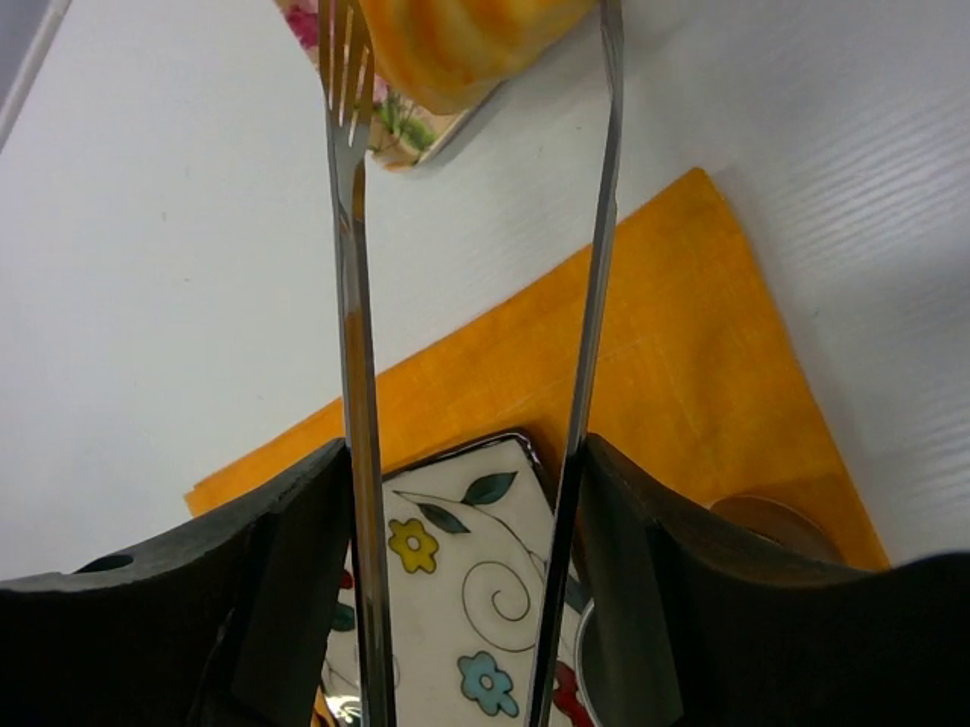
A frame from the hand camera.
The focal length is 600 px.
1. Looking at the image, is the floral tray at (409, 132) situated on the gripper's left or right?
Left.
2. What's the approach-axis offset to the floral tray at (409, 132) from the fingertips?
7.6 in.
